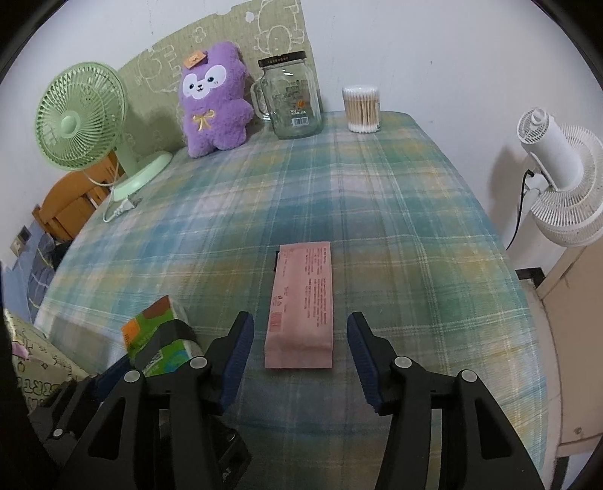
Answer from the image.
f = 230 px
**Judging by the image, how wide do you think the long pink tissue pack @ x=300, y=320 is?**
4.1 cm.

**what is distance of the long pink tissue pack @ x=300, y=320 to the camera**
14.2 cm.

